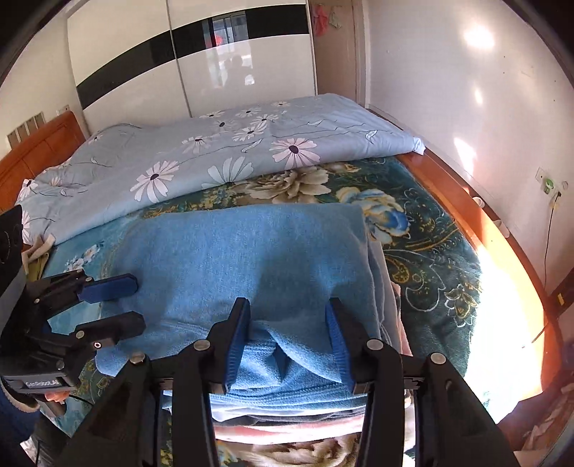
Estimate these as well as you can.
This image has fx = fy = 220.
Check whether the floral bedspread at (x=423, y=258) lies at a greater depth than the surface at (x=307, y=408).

yes

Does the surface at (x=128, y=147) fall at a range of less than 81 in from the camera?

yes

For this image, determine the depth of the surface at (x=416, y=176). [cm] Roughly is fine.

around 54 cm

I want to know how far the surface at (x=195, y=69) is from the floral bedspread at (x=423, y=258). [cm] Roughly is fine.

around 189 cm

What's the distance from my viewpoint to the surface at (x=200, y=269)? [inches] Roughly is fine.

around 6 in

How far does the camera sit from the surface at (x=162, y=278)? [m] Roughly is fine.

around 0.16 m

